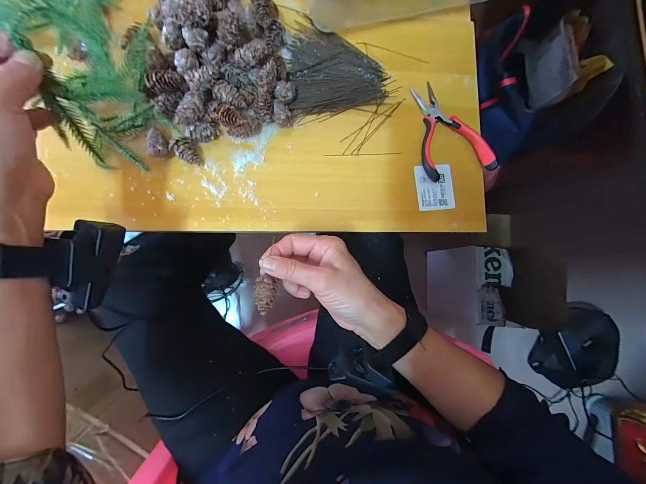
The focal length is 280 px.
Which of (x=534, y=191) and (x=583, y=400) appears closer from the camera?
(x=534, y=191)

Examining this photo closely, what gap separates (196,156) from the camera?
0.316 m

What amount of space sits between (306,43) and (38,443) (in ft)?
1.515

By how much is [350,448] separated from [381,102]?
15.55 inches

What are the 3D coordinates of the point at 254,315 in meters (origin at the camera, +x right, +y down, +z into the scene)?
(-0.201, 0.214, 0.809)

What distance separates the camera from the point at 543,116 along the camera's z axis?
613 millimetres

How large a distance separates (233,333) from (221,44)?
39.4 centimetres

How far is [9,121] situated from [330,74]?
0.987 ft

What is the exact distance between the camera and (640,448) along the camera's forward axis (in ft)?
0.857

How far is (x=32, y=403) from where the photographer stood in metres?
0.194

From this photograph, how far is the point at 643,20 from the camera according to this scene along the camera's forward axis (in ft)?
0.789

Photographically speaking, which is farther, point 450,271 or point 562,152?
point 450,271

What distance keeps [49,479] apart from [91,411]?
1.333 ft

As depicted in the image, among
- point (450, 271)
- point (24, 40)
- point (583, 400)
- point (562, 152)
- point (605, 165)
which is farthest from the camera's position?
point (583, 400)

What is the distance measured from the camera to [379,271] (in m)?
0.374

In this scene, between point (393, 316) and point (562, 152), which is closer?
point (393, 316)

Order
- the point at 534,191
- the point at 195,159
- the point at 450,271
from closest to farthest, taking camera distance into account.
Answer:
the point at 195,159 < the point at 534,191 < the point at 450,271

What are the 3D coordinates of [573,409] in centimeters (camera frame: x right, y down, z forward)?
(79.3, 53.3, 87.8)

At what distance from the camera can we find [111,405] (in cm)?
52.6

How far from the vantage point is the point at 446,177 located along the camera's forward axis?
36.5 centimetres

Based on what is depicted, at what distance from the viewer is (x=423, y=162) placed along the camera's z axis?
35.4cm

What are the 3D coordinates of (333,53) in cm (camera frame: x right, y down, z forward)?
(1.3, -24.2, 35.5)
